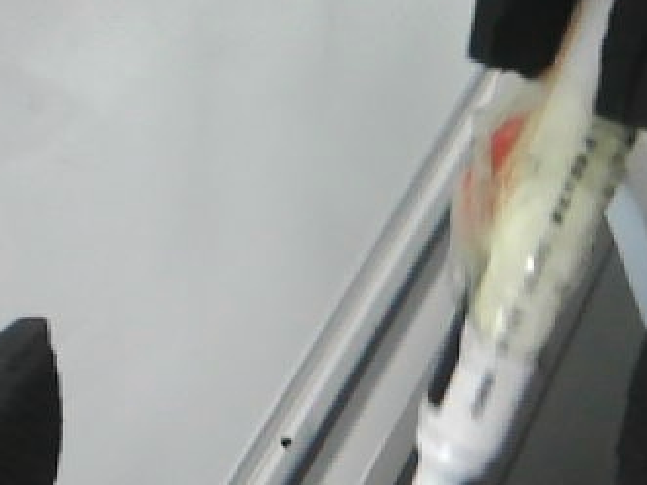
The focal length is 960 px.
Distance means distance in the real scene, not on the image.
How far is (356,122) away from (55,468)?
157 millimetres

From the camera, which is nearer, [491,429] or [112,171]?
[491,429]

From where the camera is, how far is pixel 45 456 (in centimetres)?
10.9

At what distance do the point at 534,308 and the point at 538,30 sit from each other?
0.138ft

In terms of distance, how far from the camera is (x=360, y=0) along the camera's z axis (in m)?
0.242

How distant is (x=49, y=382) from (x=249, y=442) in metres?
0.149

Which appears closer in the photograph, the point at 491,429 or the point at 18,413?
the point at 18,413

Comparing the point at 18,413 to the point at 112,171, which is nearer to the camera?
the point at 18,413

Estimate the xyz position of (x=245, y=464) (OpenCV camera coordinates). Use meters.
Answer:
(-0.020, 0.055, 0.254)

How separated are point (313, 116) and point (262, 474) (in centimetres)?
9.2

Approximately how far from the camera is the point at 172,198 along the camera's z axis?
0.701ft

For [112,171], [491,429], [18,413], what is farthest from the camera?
[112,171]

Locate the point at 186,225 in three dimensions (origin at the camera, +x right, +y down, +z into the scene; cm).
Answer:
(-3.1, -0.4, 21.9)

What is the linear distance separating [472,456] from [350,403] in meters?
0.126

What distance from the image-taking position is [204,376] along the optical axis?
0.237 metres

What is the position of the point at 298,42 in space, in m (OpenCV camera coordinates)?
(-0.006, -0.048, 0.229)

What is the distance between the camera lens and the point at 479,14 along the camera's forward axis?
0.468ft

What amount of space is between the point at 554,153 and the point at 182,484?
0.137 metres

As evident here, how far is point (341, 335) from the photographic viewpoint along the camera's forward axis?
26.7cm

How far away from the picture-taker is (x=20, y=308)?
0.638ft

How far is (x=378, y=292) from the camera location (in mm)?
271

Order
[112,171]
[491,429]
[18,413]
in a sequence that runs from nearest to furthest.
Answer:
[18,413], [491,429], [112,171]

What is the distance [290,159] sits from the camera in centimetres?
23.8
